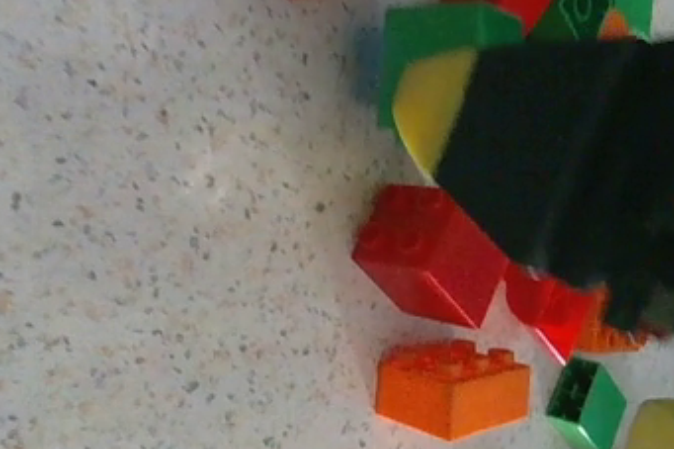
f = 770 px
Q1. If the image were cropped to keep only x >= width / 2, would the green lego at pixel <586, 402> be cut out?
A: yes
B: no
A1. B

Q2. To slide the green lego at pixel <586, 402> away from the centre of the photo, which side of it should I push, right or left?
A: right
B: left
A2. B

Q3. Which way would a fan aimed from the small green brick at pixel <574, 16> at the orange lego at pixel <445, 390> push the air, left or right as seen by the camera?
A: left
B: right
A3. A

Q4. Suppose a robot labels objects in order along a horizontal pass, and the orange lego at pixel <445, 390> gets an earlier label than the small green brick at pixel <574, 16>. Did it start at the right or left?
A: right
B: left
A4. B

Q5. In image coordinates where y increases downward, which object has the bigger y value: the green lego at pixel <586, 402> or the small green brick at pixel <574, 16>?
A: the small green brick
B: the green lego
A5. B

